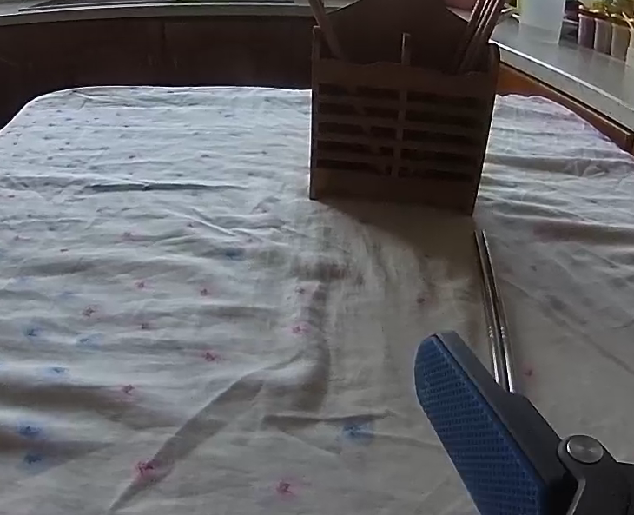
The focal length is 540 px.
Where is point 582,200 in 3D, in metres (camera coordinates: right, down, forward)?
(0.281, -0.049, 0.512)

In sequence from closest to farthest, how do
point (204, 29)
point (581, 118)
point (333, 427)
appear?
point (333, 427)
point (581, 118)
point (204, 29)

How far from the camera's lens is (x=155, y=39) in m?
1.38

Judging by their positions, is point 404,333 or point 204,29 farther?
point 204,29

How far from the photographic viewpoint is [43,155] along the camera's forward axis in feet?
1.66

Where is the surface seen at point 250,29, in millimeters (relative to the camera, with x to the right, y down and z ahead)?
(-171, -637, 1409)

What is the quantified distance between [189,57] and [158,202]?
1.14 metres

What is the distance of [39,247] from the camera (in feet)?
1.17

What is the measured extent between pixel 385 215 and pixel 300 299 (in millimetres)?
141

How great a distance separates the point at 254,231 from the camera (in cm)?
41.1

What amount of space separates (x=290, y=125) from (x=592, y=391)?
1.519ft

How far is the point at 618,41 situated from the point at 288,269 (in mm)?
1190

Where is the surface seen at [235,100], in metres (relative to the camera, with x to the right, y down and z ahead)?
(-0.107, -0.212, 0.699)

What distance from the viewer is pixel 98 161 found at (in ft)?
1.65

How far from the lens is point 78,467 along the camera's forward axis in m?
0.21

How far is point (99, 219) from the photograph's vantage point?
0.40 m

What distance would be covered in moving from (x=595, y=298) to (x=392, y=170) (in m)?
0.20

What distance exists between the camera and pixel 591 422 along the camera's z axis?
0.27 m

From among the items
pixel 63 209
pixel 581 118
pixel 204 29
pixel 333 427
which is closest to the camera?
pixel 333 427

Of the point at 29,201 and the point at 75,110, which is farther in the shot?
the point at 75,110

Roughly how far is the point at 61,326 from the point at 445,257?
0.27 meters

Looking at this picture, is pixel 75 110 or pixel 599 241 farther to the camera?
pixel 75 110

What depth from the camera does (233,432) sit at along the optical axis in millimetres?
246
